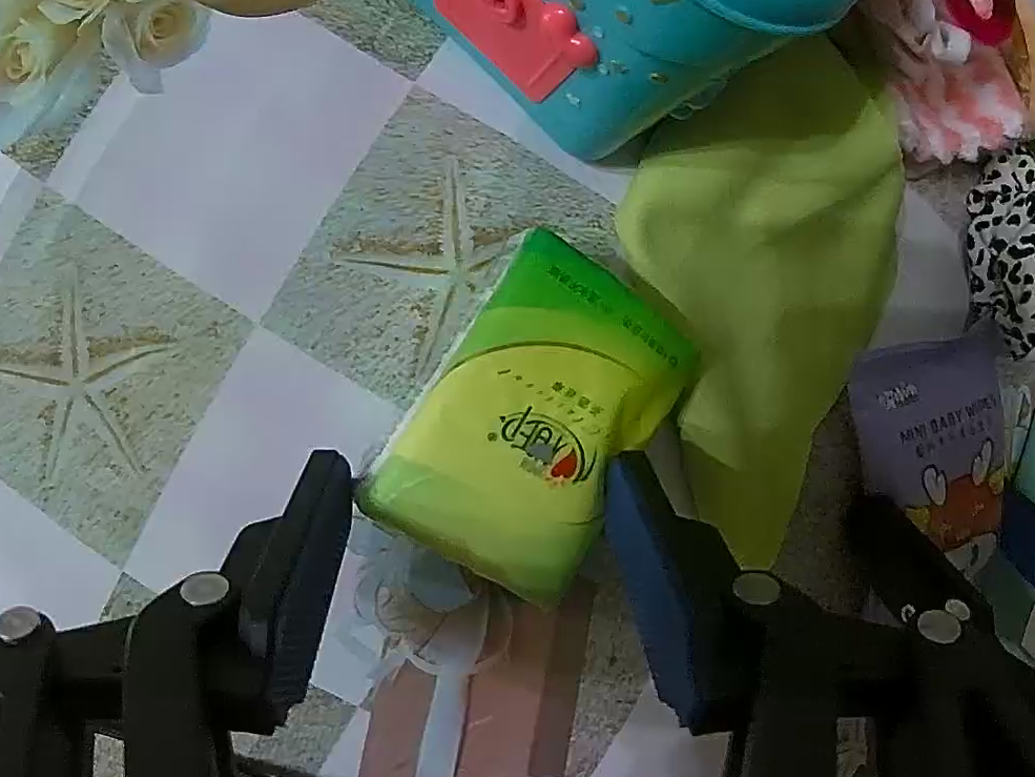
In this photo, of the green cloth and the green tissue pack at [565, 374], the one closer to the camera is the green tissue pack.
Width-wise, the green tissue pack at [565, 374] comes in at 3.6 centimetres.
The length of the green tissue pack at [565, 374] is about 6.2 centimetres.
